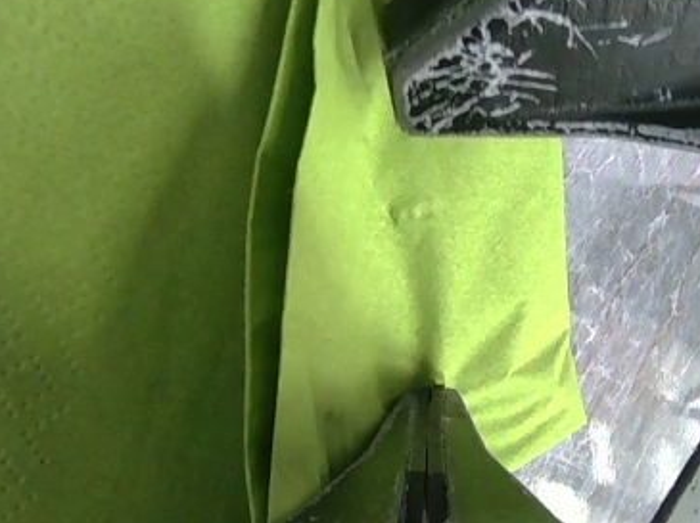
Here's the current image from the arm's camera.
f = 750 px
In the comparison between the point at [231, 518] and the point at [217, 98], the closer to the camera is the point at [217, 98].
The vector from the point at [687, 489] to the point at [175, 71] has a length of 14 in.
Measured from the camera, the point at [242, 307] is 4 in away.
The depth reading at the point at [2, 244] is 3 in.
